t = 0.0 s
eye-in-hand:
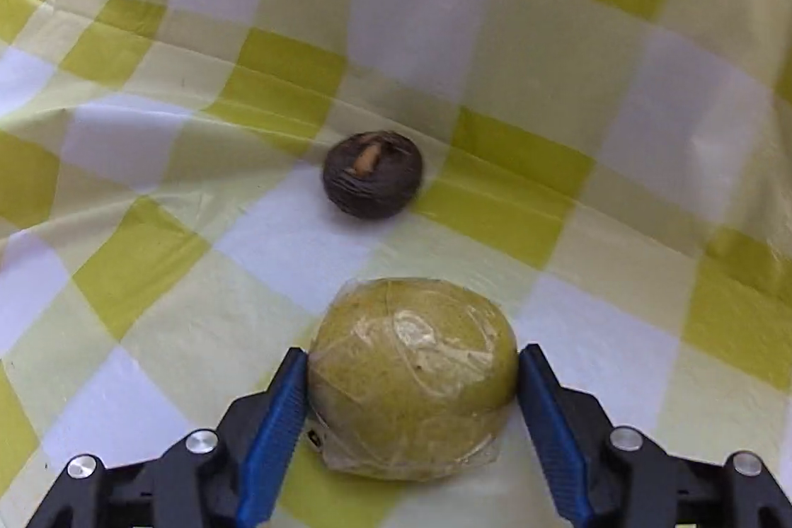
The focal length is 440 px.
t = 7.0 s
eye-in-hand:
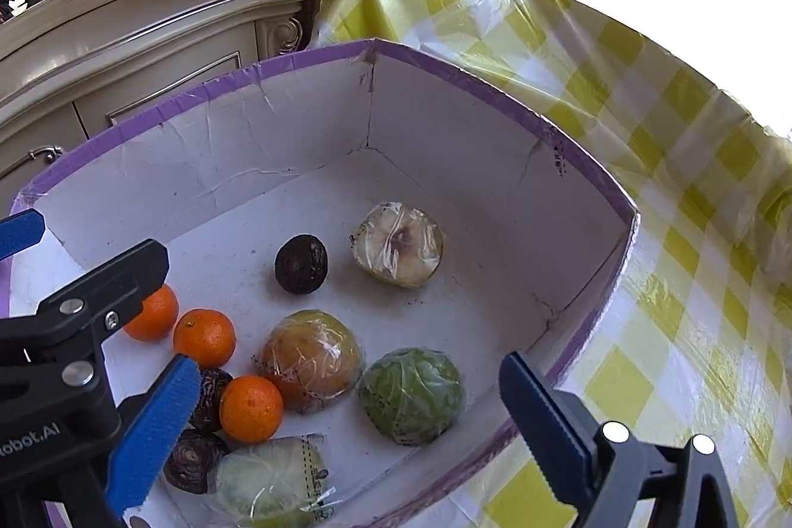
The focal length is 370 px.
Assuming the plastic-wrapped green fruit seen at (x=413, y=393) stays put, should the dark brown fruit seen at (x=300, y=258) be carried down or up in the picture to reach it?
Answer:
Down.
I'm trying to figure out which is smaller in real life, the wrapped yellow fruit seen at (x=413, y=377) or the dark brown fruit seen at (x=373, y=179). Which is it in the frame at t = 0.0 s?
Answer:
The dark brown fruit.
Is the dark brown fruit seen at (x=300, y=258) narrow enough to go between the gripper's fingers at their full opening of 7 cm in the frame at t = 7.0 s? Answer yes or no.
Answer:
Yes.
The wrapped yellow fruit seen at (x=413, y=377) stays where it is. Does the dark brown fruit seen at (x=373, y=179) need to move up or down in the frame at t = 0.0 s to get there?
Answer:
Down.
